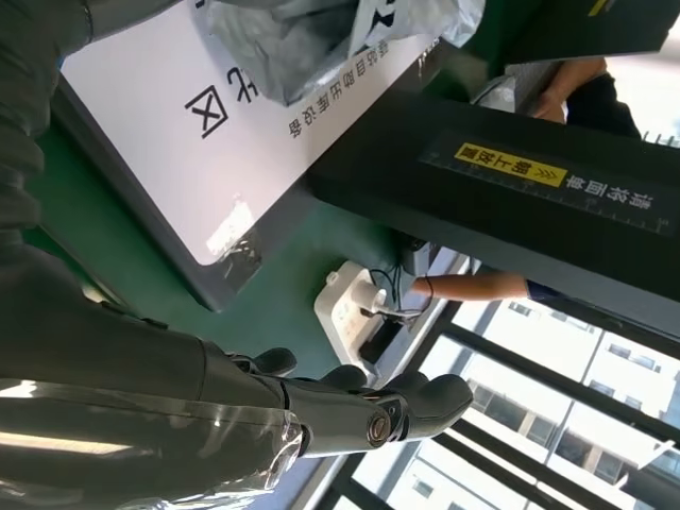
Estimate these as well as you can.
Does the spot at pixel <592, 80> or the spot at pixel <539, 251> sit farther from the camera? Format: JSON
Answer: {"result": "spot at pixel <592, 80>"}
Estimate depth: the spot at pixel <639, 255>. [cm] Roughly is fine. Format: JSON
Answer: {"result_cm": 31}
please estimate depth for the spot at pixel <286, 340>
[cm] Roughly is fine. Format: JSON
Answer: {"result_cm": 56}
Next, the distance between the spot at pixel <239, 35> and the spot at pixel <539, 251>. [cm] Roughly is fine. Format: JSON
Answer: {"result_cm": 26}
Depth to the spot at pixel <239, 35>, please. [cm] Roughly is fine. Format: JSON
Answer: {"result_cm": 32}
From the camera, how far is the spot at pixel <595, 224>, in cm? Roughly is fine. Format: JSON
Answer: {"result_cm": 33}
